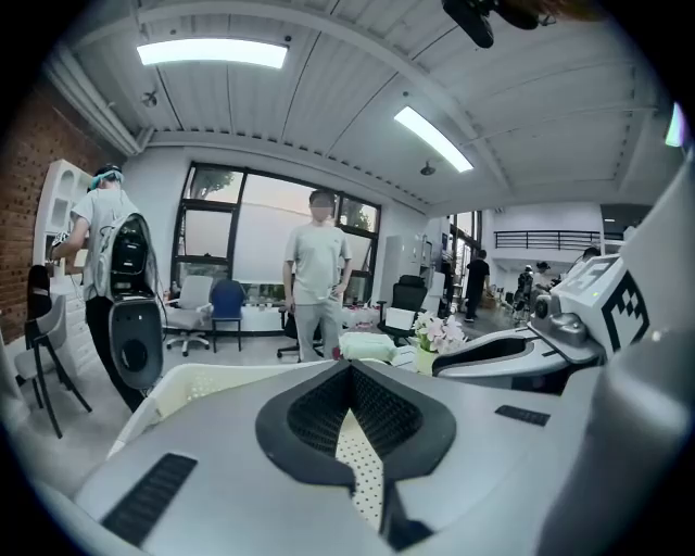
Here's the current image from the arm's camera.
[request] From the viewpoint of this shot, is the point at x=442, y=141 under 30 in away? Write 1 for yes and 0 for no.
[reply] 0
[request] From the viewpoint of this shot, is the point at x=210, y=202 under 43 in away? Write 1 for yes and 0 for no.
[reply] 0
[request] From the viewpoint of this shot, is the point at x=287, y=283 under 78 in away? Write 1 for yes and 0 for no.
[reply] 1
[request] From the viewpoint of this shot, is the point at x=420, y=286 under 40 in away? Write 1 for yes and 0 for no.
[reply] 0
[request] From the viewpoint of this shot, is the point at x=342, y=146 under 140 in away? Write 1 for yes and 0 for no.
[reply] 1
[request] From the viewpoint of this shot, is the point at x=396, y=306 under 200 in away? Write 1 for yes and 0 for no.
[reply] 1
